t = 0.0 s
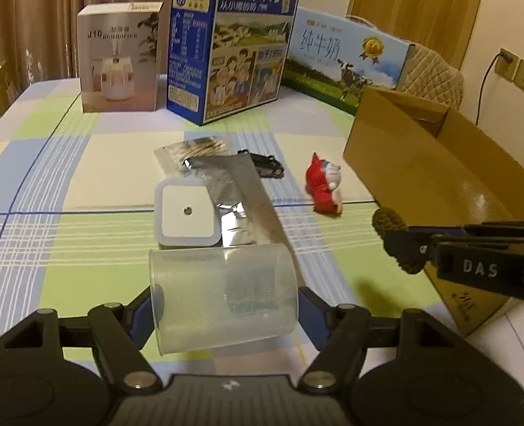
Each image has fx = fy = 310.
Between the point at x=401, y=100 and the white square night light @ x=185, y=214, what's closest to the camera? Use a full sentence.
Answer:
Of the point at x=401, y=100 and the white square night light @ x=185, y=214, the shallower in depth is the white square night light @ x=185, y=214.
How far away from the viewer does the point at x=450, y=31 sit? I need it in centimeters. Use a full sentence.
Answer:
In camera coordinates, the point at x=450, y=31 has a depth of 72.1 centimeters.
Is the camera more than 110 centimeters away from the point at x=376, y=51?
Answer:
Nope.
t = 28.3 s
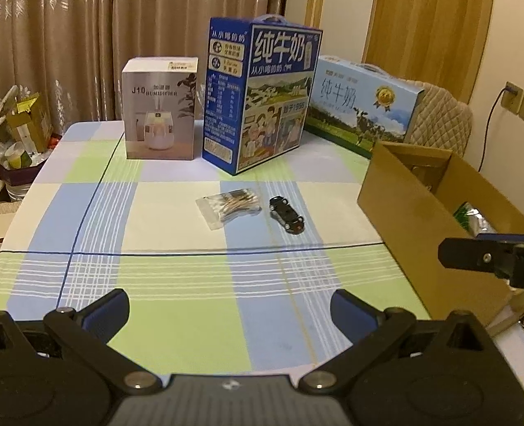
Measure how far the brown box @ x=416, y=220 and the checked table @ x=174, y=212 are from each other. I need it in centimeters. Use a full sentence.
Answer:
A straight line from the brown box @ x=416, y=220 to the checked table @ x=174, y=212 would be 36.4 centimeters long.
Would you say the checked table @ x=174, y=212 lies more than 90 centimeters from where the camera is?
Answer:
Nope.
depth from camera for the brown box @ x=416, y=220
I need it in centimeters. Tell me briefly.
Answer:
The brown box @ x=416, y=220 is at a depth of 40.0 centimeters.
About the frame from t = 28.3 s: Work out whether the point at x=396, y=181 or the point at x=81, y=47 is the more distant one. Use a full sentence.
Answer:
Of the point at x=396, y=181 and the point at x=81, y=47, the more distant from the viewpoint is the point at x=81, y=47.
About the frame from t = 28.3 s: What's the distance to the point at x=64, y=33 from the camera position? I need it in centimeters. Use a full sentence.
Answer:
In camera coordinates, the point at x=64, y=33 has a depth of 110.3 centimeters.
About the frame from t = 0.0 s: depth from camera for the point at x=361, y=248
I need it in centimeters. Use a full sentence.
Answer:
Relative to the camera, the point at x=361, y=248 sits at a depth of 34.4 centimeters.
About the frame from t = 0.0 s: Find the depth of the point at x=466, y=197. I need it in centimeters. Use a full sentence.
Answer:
The distance between the lens and the point at x=466, y=197 is 26.3 centimeters.
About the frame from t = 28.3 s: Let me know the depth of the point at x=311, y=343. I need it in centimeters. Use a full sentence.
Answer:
The point at x=311, y=343 lies at roughly 32.4 centimeters from the camera.
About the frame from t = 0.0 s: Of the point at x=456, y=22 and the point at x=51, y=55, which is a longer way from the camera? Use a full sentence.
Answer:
Between the point at x=456, y=22 and the point at x=51, y=55, the object deeper in the scene is the point at x=51, y=55.
